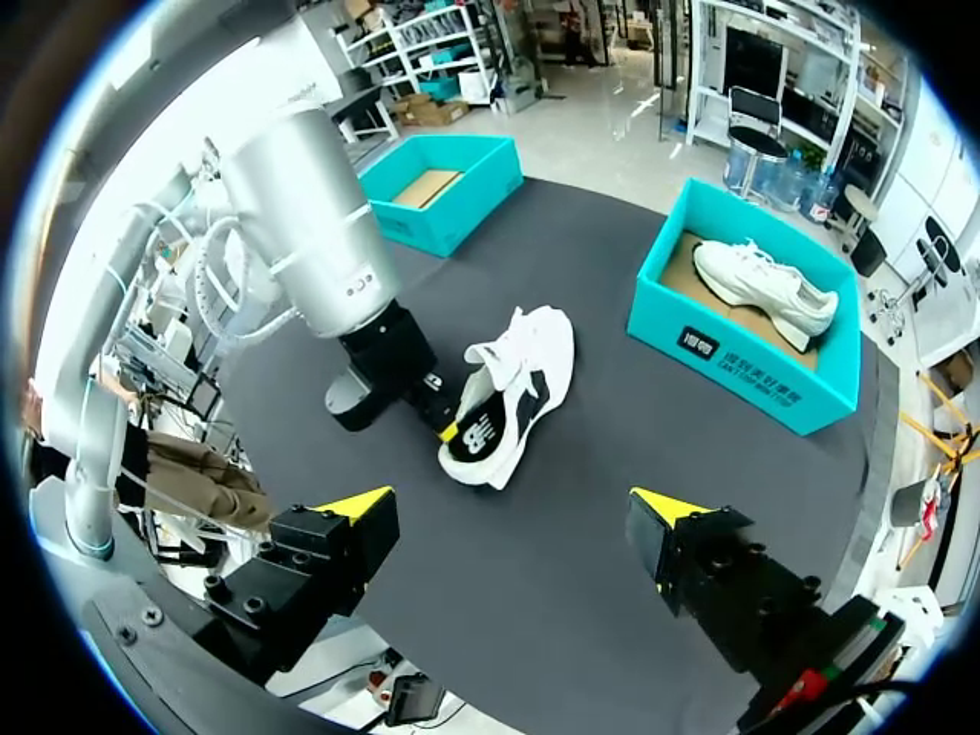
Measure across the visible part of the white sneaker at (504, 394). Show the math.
Physical size ≈ 13.3 cm
Opposite edges: (466, 384), (555, 407)
Size in the image = √((555 − 466)² + (407 − 384)²) = 92 px
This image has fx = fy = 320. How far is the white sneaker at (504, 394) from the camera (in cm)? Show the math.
Distance from the camera = focal length × physical size ÷ size in the image = 320 × 13.3 ÷ 92 = 46.3 cm
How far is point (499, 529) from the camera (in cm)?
42.4
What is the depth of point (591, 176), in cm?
181.9
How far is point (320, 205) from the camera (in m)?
0.170
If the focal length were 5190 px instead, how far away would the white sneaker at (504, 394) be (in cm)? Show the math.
Distance from the camera = focal length × physical size ÷ size in the image = 5190 × 13.3 ÷ 92 = 750.3 cm
